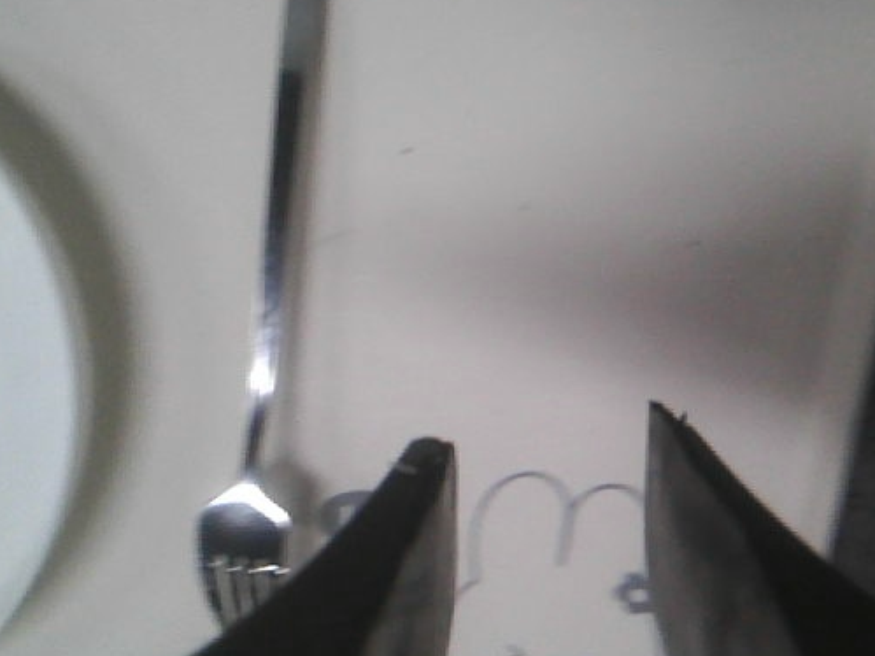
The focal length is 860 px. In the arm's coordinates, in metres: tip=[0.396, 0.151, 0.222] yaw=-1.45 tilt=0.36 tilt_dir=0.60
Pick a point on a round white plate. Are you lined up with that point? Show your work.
Round white plate: pixel (32, 421)
Going straight down, the gripper lands at: (628, 372)
Error right in the picture: about -0.154 m
Error up in the picture: about -0.010 m
Picture right, in the arm's axes = (cos(yaw), sin(yaw)) = (cos(-1.45), sin(-1.45)) = (0.121, -0.993)
Picture up, in the arm's axes = (-sin(yaw), cos(yaw)) = (0.993, 0.121)
Move = error right * picture right + error up * picture up = -0.154 * (0.121, -0.993) + (-0.010) * (0.993, 0.121) = (-0.029, 0.152) m
Goal = tip + move = (0.396, 0.151) + (-0.029, 0.152) = (0.367, 0.303) m
Length of the move = sqrt((-0.029)^2 + 0.152^2) = 0.155 m
Lined up (within 0.02 m)? 0.155 >= 0.02, so no
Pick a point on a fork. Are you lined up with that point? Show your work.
Fork: pixel (242, 527)
Going straight down, the gripper lands at: (628, 372)
Error right in the picture: about -0.095 m
Error up in the picture: about -0.036 m
Picture right, in the arm's axes = (cos(yaw), sin(yaw)) = (cos(-1.45), sin(-1.45)) = (0.121, -0.993)
Picture up, in the arm's axes = (-sin(yaw), cos(yaw)) = (0.993, 0.121)
Move = error right * picture right + error up * picture up = -0.095 * (0.121, -0.993) + (-0.036) * (0.993, 0.121) = (-0.047, 0.090) m
Goal = tip + move = (0.396, 0.151) + (-0.047, 0.090) = (0.349, 0.241) m
Length of the move = sqrt((-0.047)^2 + 0.090^2) = 0.102 m
Lined up (within 0.02 m)? 0.102 >= 0.02, so no
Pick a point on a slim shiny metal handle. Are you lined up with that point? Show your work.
Slim shiny metal handle: pixel (305, 14)
Going straight down, the gripper lands at: (628, 372)
Error right in the picture: about -0.079 m
Error up in the picture: about 0.091 m
Picture right, in the arm's axes = (cos(yaw), sin(yaw)) = (cos(-1.45), sin(-1.45)) = (0.121, -0.993)
Picture up, in the arm's axes = (-sin(yaw), cos(yaw)) = (0.993, 0.121)
Move = error right * picture right + error up * picture up = -0.079 * (0.121, -0.993) + 0.091 * (0.993, 0.121) = (0.081, 0.089) m
Goal = tip + move = (0.396, 0.151) + (0.081, 0.089) = (0.477, 0.240) m
Length of the move = sqrt(0.081^2 + 0.089^2) = 0.120 m
Lined up (within 0.02 m)? 0.120 >= 0.02, so no
